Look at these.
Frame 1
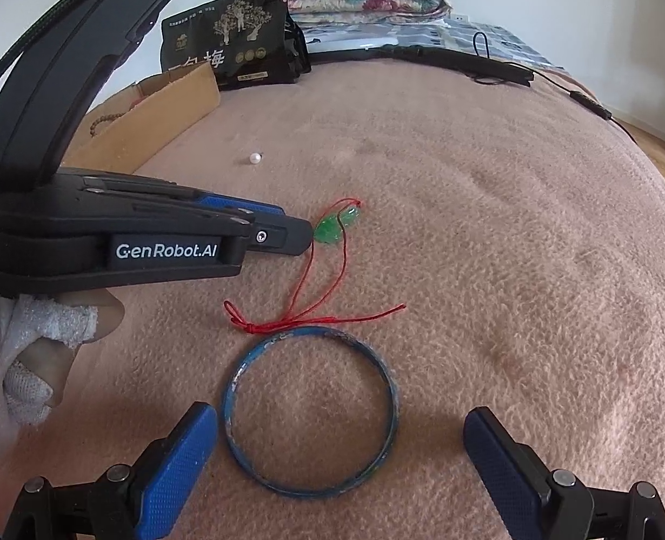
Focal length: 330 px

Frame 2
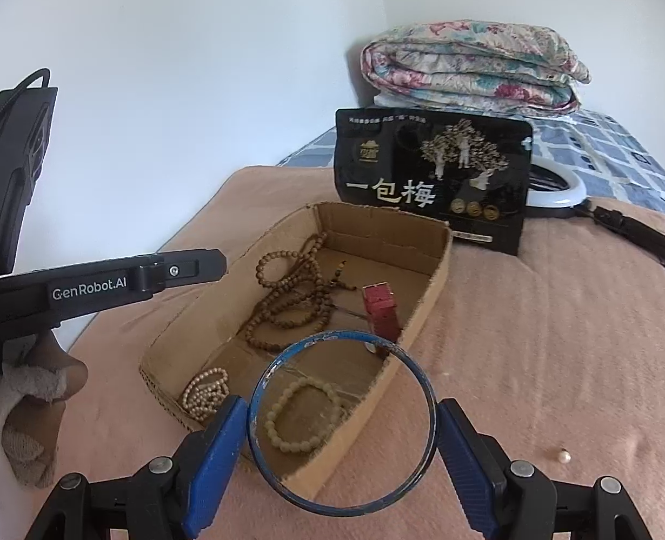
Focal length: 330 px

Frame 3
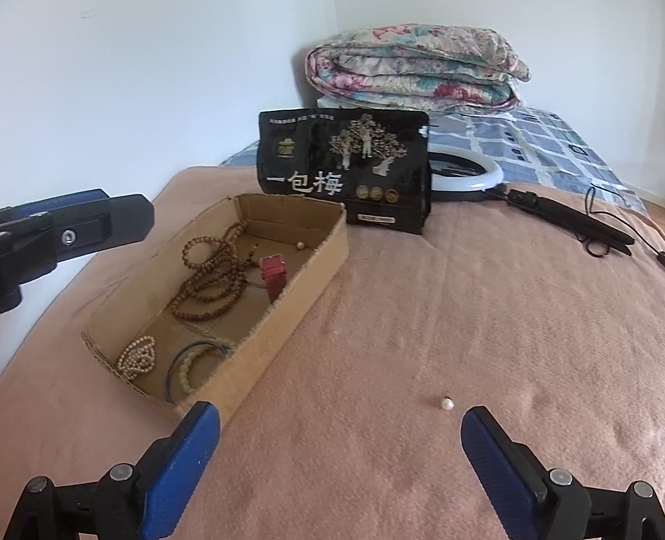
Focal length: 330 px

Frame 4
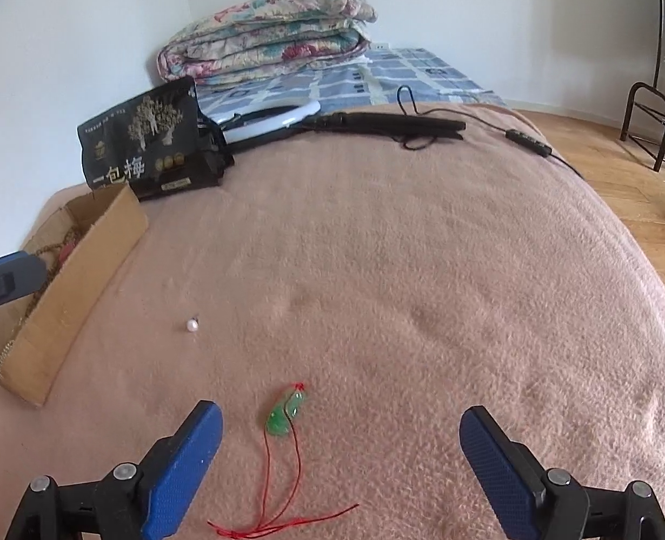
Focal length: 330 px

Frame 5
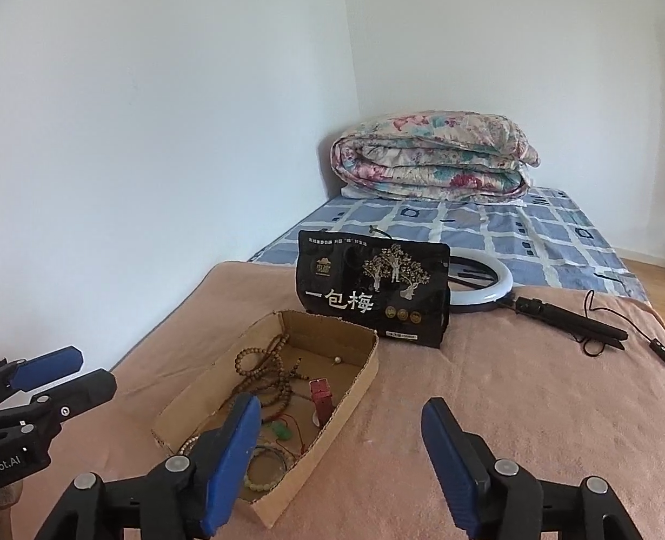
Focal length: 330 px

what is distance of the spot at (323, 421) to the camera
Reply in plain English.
Maybe 12.8 inches.
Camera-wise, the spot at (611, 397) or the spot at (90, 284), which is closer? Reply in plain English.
The spot at (611, 397) is nearer.
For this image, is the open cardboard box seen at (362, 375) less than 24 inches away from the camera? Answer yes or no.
yes
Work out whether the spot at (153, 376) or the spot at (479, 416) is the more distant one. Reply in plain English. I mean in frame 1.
The farther one is the spot at (153, 376).
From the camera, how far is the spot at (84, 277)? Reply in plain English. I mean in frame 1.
That's 2.5 inches.
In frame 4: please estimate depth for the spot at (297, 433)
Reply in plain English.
I'd say 6.6 inches.
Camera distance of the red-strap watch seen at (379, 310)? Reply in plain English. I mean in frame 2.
The camera is 9.3 inches from the red-strap watch seen at (379, 310).
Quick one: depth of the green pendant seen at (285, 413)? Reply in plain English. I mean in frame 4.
6.9 inches, roughly.
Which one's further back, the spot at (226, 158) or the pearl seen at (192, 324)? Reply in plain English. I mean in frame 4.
The spot at (226, 158), I'd say.
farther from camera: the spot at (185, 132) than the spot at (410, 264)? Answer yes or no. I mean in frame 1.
yes
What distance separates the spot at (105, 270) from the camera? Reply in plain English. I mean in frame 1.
It's roughly 2.7 inches from the lens.
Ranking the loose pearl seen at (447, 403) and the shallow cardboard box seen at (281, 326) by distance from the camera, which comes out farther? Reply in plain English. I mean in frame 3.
The shallow cardboard box is further away.
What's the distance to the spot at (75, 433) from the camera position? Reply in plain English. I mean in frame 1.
The spot at (75, 433) sits about 4.6 inches away.
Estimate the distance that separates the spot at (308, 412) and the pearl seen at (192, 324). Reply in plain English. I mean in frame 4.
4.4 inches
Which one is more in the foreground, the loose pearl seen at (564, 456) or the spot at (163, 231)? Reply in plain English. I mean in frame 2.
The loose pearl seen at (564, 456) is closer.
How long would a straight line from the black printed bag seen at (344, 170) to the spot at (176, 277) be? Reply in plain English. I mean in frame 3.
Close to 9.6 inches.
